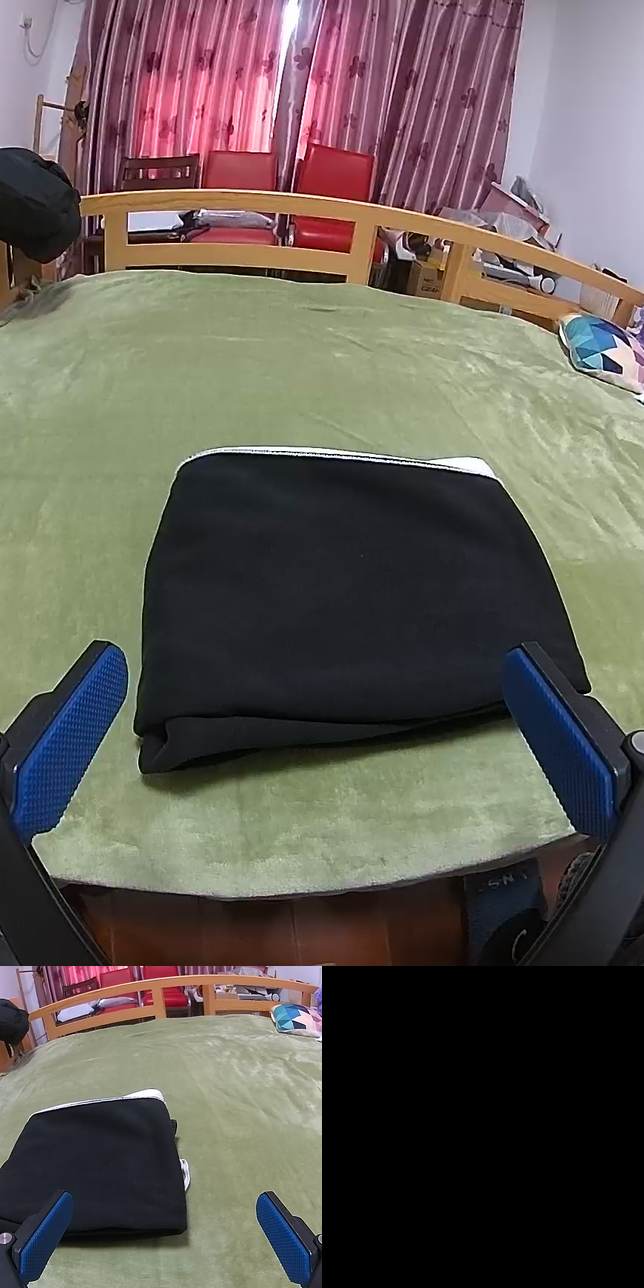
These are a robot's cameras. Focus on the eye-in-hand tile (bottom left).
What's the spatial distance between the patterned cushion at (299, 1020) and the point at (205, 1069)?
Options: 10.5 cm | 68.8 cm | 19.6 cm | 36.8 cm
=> 68.8 cm
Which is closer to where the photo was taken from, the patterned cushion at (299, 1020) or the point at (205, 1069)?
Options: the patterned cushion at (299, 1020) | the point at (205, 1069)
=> the point at (205, 1069)
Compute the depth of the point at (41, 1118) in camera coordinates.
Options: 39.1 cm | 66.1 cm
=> 39.1 cm
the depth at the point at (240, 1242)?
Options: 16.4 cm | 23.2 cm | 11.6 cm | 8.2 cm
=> 23.2 cm
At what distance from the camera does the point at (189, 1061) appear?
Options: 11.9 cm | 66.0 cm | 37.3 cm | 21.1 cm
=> 66.0 cm
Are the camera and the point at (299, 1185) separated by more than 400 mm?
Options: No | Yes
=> No
